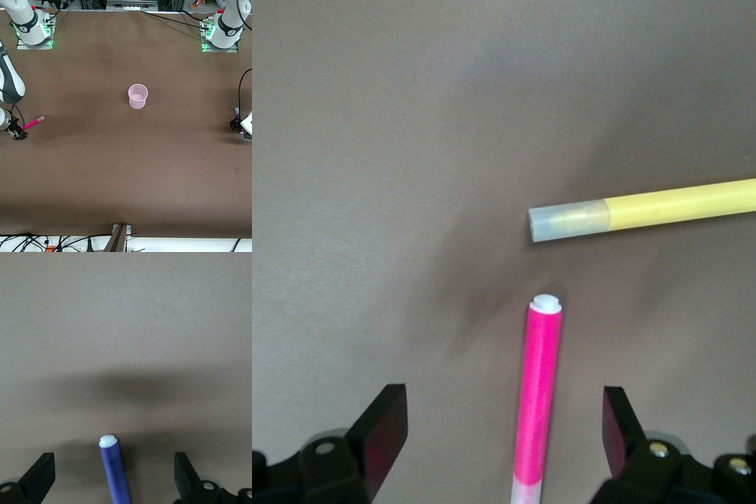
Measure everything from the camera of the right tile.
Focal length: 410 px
Operator: Tell me if the tool tip is pointed at the magenta pen @ (539, 403) with no more than 0.96 centimeters of miss.
Robot: nope
Operator: What is the distance that the fingertips are from the yellow pen @ (667, 207) (cm)?
Robot: ~11.3 centimeters
Operator: Distance of the magenta pen @ (539, 403) from the lens (cm)?
Robot: ~20.3 centimeters
